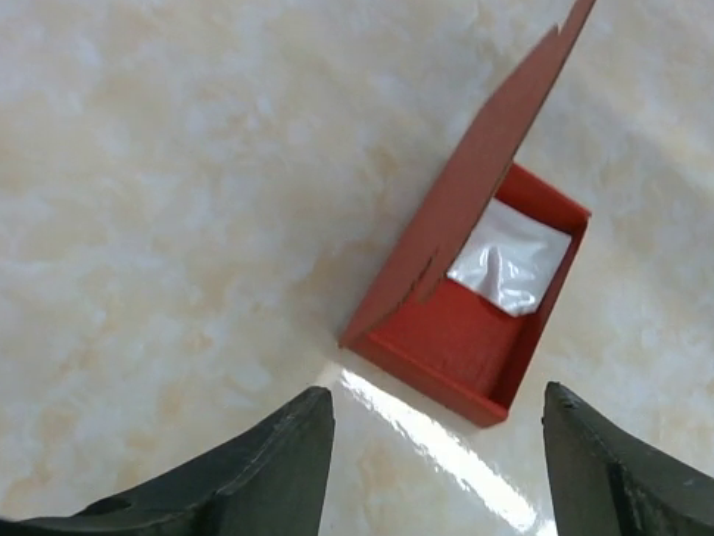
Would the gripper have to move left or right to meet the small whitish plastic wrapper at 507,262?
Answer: right
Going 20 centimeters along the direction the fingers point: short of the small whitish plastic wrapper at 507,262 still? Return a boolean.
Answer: False
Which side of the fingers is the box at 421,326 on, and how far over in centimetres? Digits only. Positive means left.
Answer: +0.7
